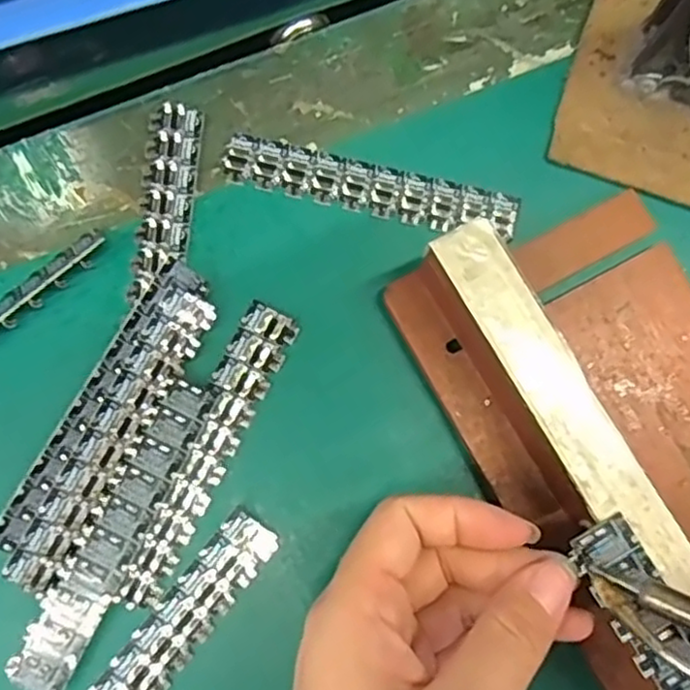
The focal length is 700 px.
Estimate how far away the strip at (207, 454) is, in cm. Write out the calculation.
Edge pixels: (278, 311), (126, 604)
Actual size: about 11.2 cm
Size in pixels = sqrt((278 - 126)^2 + (604 - 311)^2) = 330 px
Depth = focal length * actual size / size in pixels = 700 * 11.2 / 330 = 23.8 cm
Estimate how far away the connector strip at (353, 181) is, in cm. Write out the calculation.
Edge pixels: (223, 154), (514, 223)
Actual size: about 11.0 cm
Size in pixels = sqrt((514 - 223)^2 + (223 - 154)^2) = 299 px
Depth = focal length * actual size / size in pixels = 700 * 11.0 / 299 = 25.8 cm
